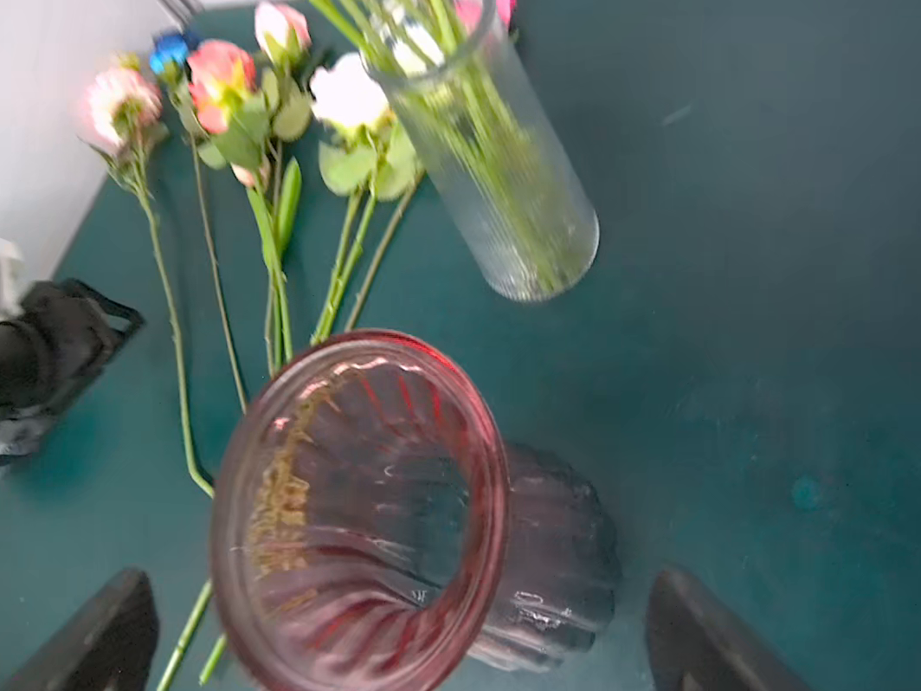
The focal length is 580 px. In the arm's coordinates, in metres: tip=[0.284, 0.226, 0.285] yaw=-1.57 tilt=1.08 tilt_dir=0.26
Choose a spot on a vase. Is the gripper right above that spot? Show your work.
Vase: at (328, 529)
Spot straight below the gripper: (620, 649)
Offset right in the image ≈ -0.065 m
Offset up in the image ≈ 0.030 m
Image right, in the arm's axes = (cos(yaw), sin(yaw)) = (cos(-1.57), sin(-1.57)) = (0.001, -1.000)
Image up, in the arm's axes = (-sin(yaw), cos(yaw)) = (1.000, 0.001)
Move = offset right × image right + offset up × image up = -0.065 × (0.001, -1.000) + 0.030 × (1.000, 0.001) = (0.030, 0.065) m
Target = tip + move = (0.284, 0.226) + (0.030, 0.065) = (0.314, 0.291) m
Distance to move = √(0.030² + 0.065²) = 0.072 m
Lined up (within 0.02 m)? 0.072 ≥ 0.02, so no
